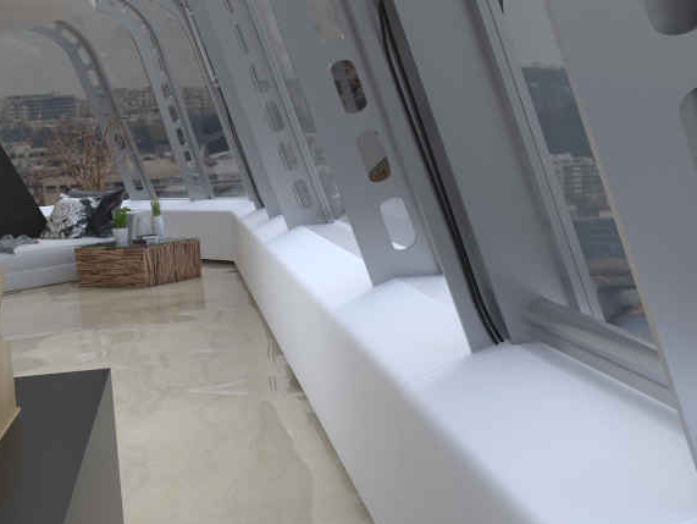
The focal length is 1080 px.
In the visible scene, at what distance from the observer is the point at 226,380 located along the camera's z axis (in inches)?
244

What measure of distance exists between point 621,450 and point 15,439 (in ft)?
3.45

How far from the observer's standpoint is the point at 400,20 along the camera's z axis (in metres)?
2.74

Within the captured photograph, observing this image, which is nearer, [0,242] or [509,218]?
[509,218]

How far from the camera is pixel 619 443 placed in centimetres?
199

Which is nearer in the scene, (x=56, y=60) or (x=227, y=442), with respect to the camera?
(x=227, y=442)

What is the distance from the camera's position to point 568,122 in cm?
248

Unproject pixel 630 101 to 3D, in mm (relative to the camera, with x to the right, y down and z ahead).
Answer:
(402, -228, 1529)

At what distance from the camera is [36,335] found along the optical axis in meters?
8.32

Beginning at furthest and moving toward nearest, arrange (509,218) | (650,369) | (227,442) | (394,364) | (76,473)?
(227,442)
(394,364)
(509,218)
(650,369)
(76,473)

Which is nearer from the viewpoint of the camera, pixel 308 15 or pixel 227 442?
pixel 308 15

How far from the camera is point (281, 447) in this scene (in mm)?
4732

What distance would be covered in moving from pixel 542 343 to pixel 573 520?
1111 mm

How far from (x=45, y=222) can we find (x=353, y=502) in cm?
1015

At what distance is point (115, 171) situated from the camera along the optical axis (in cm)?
1359

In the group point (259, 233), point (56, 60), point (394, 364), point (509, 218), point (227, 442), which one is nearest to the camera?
point (509, 218)

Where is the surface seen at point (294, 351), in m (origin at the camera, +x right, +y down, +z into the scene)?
(-0.29, 0.48, 5.85)

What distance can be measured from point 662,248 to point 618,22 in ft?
1.08

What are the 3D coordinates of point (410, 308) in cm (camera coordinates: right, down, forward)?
(22, 16, 379)

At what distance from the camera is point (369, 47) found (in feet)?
9.25

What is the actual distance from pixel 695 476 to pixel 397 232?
3.59 metres

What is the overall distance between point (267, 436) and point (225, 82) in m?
4.92

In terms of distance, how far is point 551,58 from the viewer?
7.98ft
